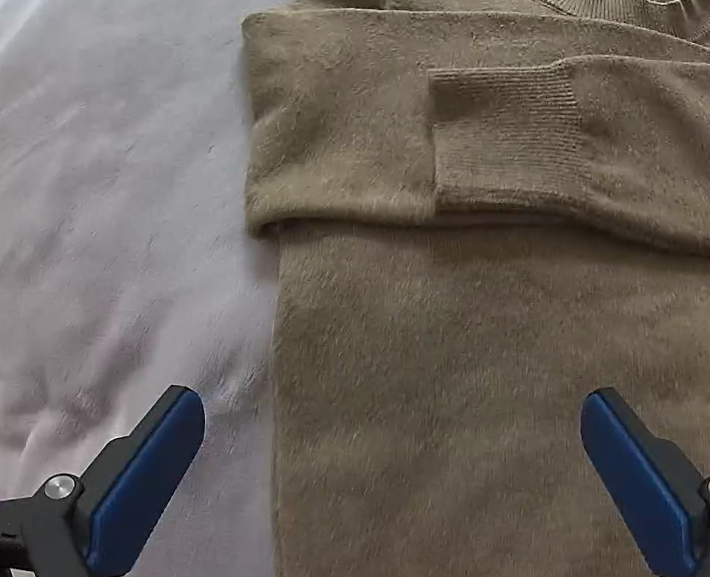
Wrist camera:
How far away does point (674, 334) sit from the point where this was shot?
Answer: Its depth is about 17.9 cm.
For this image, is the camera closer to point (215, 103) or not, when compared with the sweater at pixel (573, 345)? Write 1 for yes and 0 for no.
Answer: 0
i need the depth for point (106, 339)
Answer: 23.0 cm, roughly.
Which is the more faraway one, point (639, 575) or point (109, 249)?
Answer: My answer is point (109, 249).
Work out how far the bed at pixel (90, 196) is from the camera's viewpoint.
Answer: Around 25.1 cm.
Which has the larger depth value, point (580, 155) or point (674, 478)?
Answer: That would be point (580, 155).
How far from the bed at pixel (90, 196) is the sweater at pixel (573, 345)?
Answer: Roughly 28.6 cm in a straight line.
